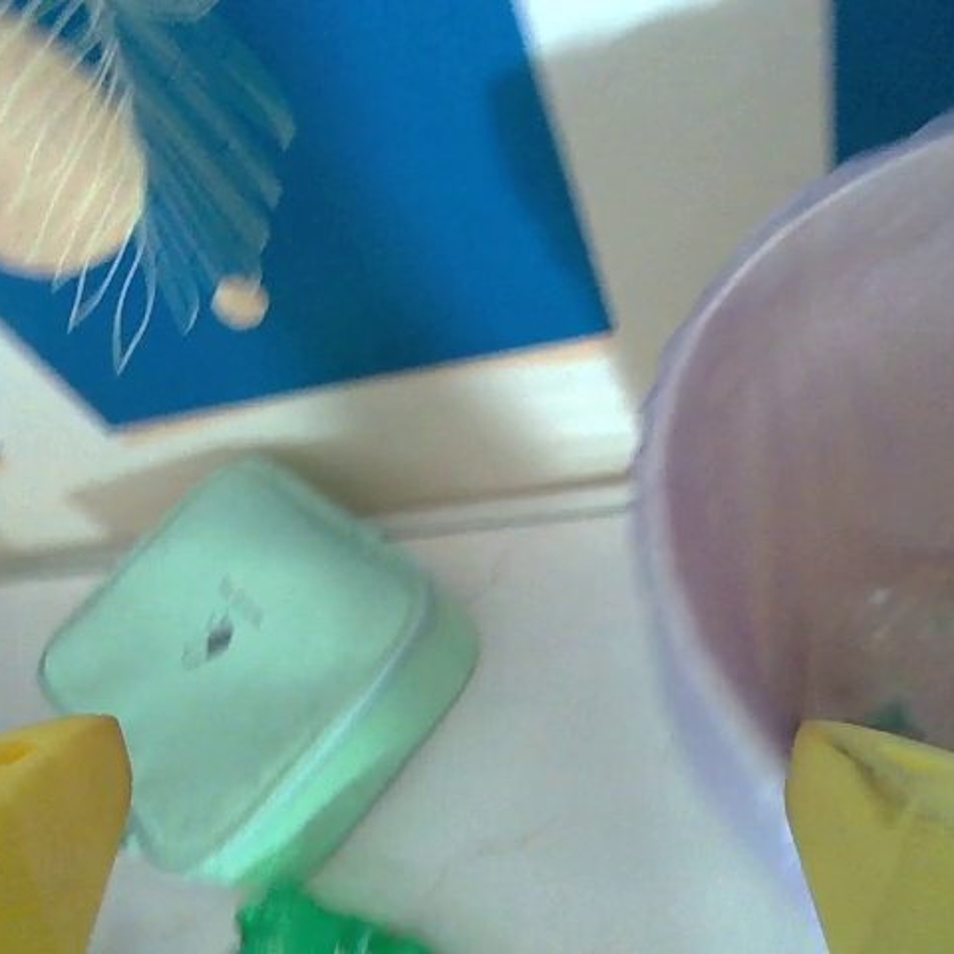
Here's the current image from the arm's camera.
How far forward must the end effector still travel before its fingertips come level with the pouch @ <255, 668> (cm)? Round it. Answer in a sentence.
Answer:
The gripper's remaining advance to be level with the pouch @ <255, 668> is 31 centimetres.
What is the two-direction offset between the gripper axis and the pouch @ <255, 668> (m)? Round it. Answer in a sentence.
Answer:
Aligning the claw with the pouch @ <255, 668> in the end effector's frame takes 0.12 metres left and 0.25 metres down.
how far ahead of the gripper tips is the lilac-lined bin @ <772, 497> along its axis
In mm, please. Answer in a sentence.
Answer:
The gripper's remaining advance to be level with the lilac-lined bin @ <772, 497> is 185 millimetres.
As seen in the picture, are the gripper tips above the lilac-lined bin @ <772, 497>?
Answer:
No.
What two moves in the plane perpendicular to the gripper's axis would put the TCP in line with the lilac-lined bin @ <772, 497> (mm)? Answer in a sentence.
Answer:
The sideways and vertical offset from the gripper's axis to the lilac-lined bin @ <772, 497> is 116 millimetres right and 64 millimetres down.
